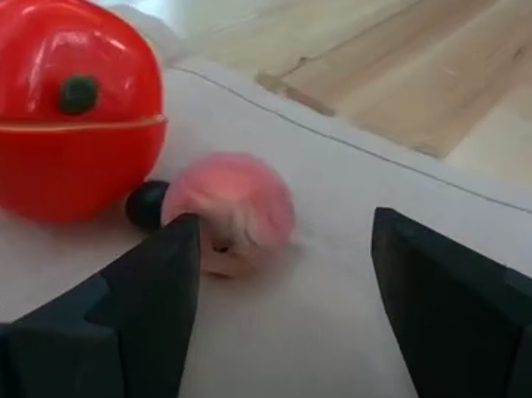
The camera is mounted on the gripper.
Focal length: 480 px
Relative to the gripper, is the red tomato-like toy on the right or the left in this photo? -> Left
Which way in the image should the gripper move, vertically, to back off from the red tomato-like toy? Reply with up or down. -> Down
